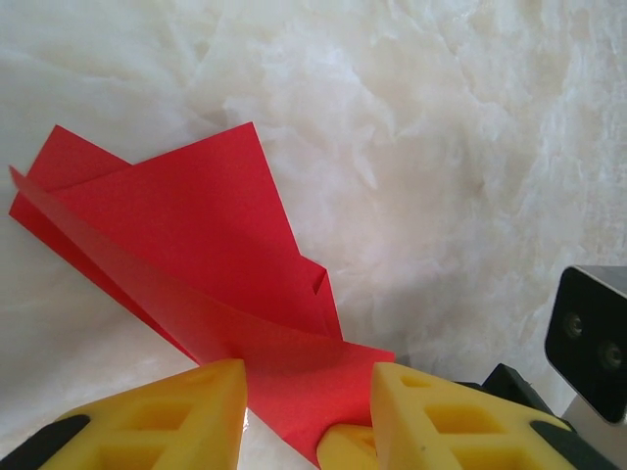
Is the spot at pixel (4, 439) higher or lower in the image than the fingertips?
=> In the image, the spot at pixel (4, 439) appears lower than the fingertips.
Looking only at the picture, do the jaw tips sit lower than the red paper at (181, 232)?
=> Yes.
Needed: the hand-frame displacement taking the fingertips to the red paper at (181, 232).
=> Go 38 millimeters left, 24 millimeters up and 33 millimeters forward.
